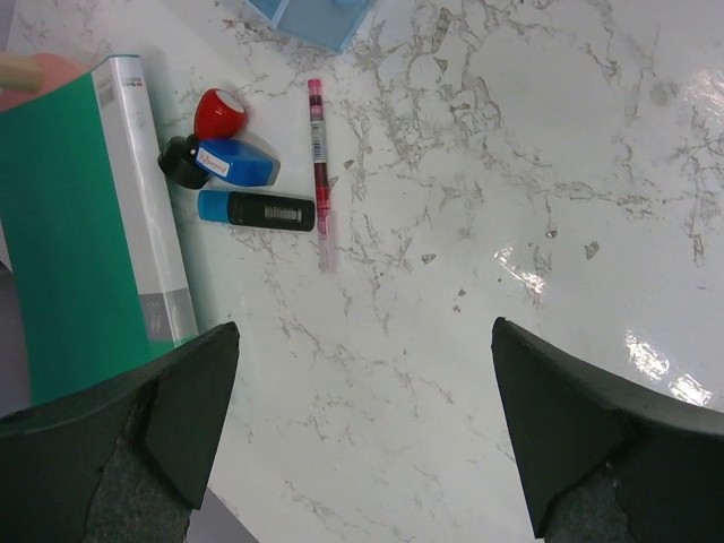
> If you stretched a string from the blue-black highlighter at pixel column 256, row 210 straight to the flat green board at pixel column 68, row 226, how long would it be (millimeters)? Answer in JSON.
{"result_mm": 206}
> Estimate the distance from the camera to the thin red pen at pixel column 319, row 158. Answer in millimeters. Answer in JSON.
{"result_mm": 324}
> If I'm looking through this camera, how far away is the flat green board at pixel column 68, row 226 (millimeters)? Answer in JSON.
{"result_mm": 415}
> Looking at this photo, what's the depth of the point at column 658, row 333 (millimeters)? Answer in JSON.
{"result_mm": 264}
> Length of the straight line joining the point at column 70, row 427 and the thin red pen at pixel column 319, row 158 (millimeters)? Answer in JSON.
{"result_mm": 279}
